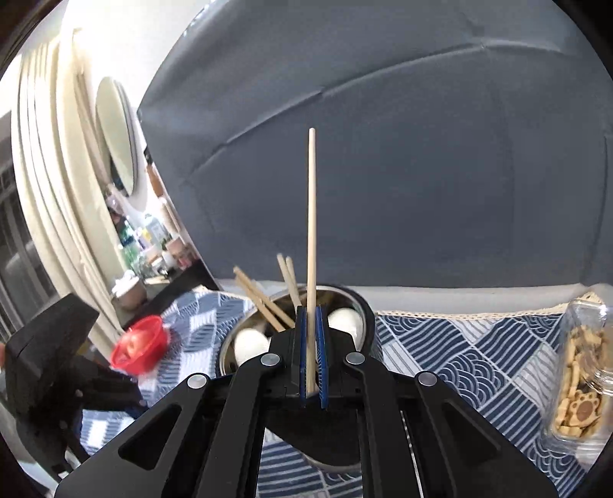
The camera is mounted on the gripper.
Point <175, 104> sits 391 millimeters from the camera.
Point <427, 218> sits 267 millimeters from the camera.
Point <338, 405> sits 67 millimeters from the camera.
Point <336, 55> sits 205 millimeters from the camera.
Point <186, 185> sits 525 millimeters from the camera.
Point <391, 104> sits 212 millimeters from the camera.
